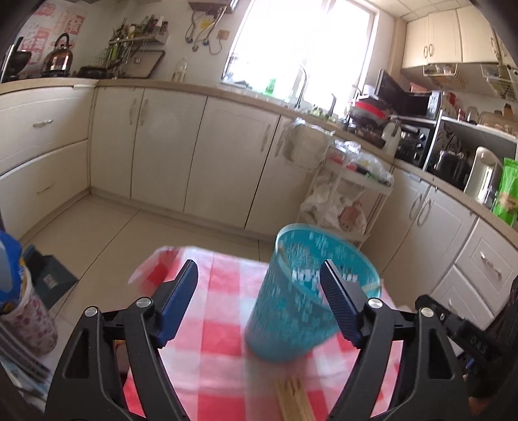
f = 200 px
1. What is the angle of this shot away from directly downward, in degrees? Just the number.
65
